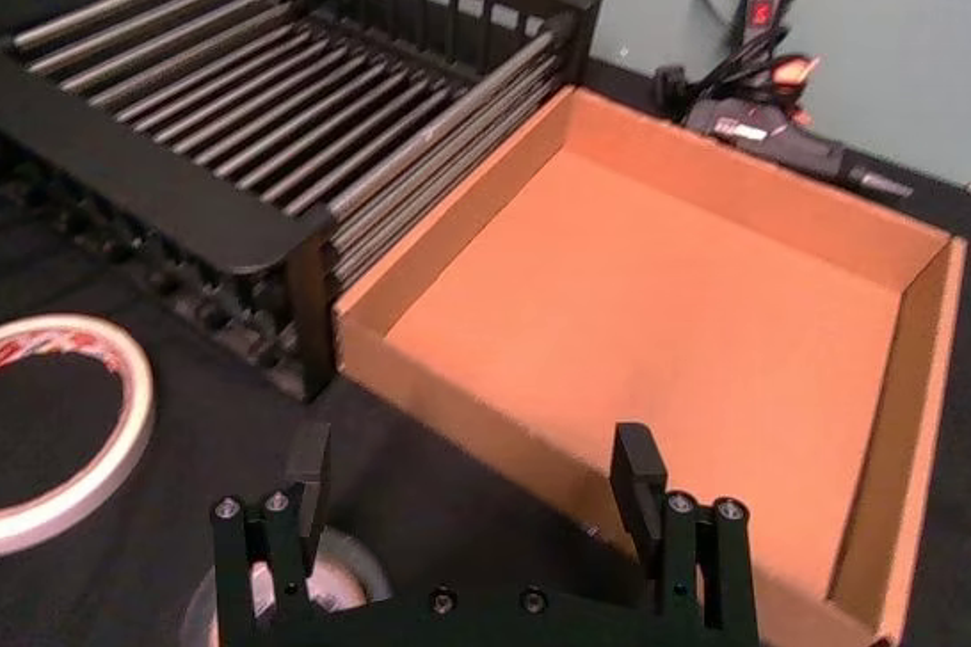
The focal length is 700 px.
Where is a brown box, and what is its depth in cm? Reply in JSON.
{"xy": [625, 269], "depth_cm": 34.2}
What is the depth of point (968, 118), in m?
0.382
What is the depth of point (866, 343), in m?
0.315
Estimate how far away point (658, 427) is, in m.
0.278
